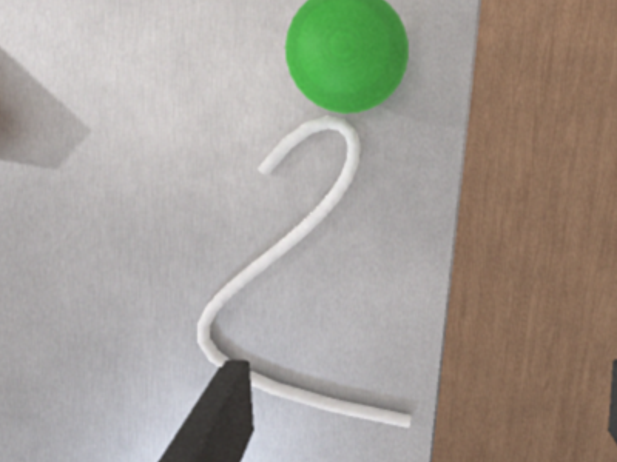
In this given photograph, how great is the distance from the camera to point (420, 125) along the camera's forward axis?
0.24m

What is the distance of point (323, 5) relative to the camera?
0.19 meters

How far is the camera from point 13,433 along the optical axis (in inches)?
13.07

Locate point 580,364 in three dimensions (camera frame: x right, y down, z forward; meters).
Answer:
(0.692, 0.333, 1.164)

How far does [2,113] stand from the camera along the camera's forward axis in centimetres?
27.8

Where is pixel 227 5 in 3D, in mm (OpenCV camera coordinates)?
(-40, -117, 243)

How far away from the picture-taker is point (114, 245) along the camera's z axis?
0.947ft

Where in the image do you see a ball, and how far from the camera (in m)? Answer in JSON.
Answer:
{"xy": [346, 50], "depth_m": 0.186}

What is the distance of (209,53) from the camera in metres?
0.25

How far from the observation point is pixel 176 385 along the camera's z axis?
0.31 m

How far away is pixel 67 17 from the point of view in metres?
0.26
